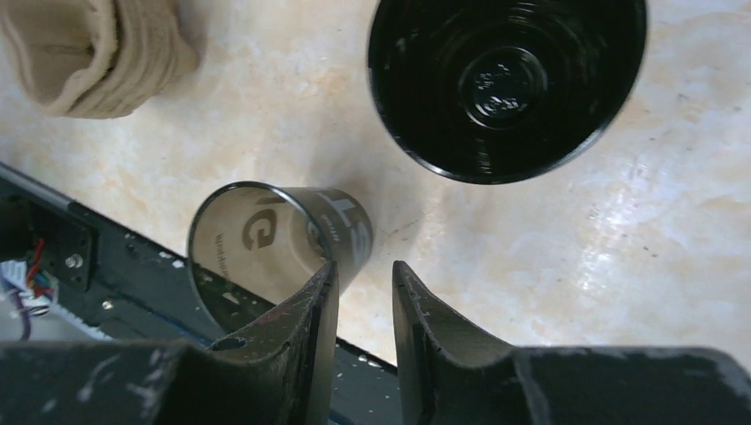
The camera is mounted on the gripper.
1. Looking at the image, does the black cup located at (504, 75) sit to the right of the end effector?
Yes.
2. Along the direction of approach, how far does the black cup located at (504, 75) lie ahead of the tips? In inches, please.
~4.5 inches.
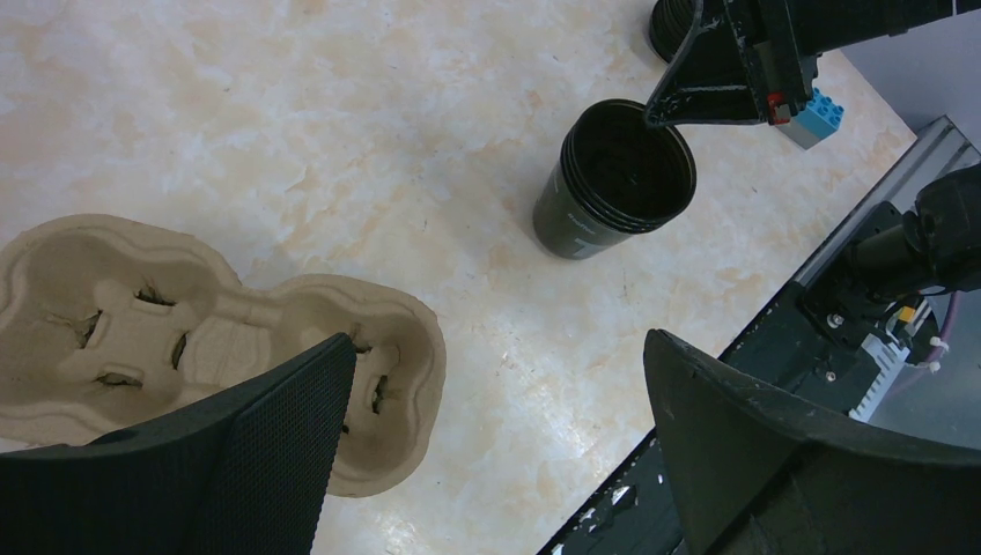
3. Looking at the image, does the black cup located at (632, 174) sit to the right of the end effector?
Yes.
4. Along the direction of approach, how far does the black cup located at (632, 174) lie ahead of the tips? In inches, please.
~8.1 inches.
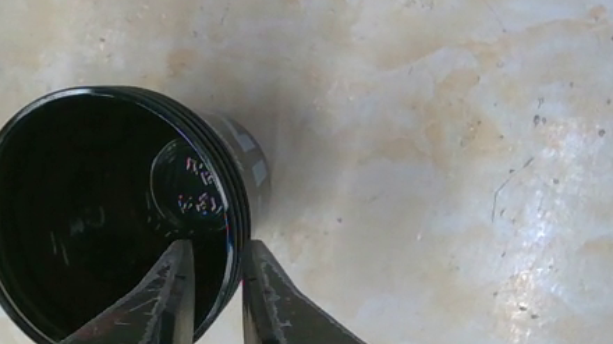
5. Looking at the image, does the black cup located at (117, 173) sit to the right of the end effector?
No.
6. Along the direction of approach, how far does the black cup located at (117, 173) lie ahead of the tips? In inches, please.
~2.9 inches.
